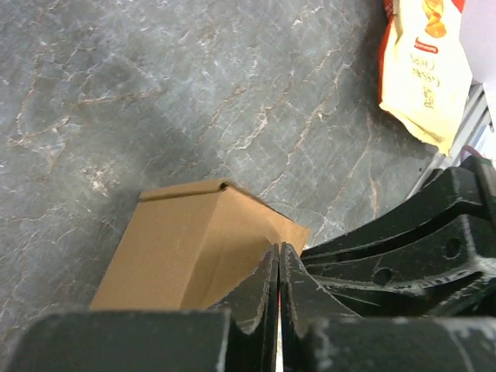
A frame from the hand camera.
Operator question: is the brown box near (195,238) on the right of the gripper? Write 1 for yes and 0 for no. 0
